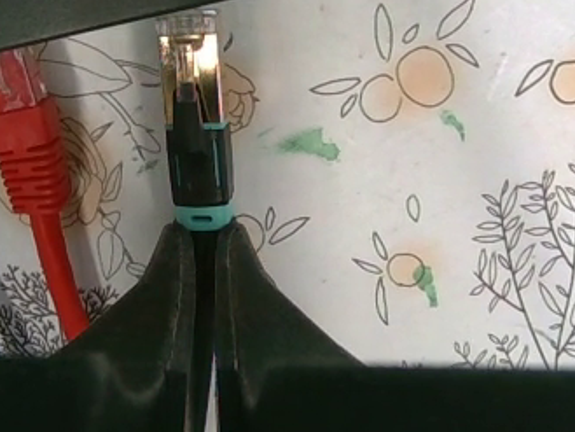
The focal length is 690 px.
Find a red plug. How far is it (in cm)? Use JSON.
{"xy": [18, 121], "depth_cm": 13.1}
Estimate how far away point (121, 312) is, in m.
0.095
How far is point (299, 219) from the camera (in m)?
0.150
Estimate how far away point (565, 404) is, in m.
0.033
